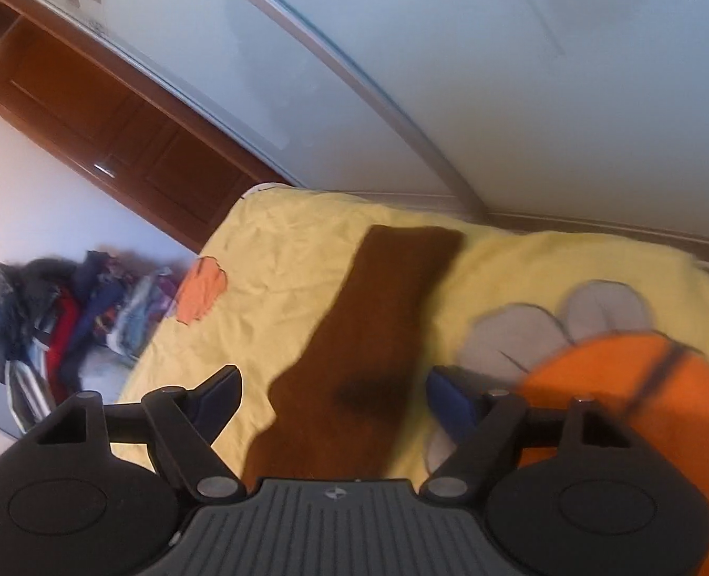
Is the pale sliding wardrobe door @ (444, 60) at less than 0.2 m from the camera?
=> No.
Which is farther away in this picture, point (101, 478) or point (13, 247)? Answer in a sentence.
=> Point (13, 247) is farther.
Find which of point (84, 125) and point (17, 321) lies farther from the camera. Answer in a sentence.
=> Point (84, 125) is the more distant one.
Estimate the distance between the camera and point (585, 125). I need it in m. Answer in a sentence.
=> I'd estimate 0.39 m.
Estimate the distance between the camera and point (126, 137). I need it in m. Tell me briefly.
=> Around 1.82 m.
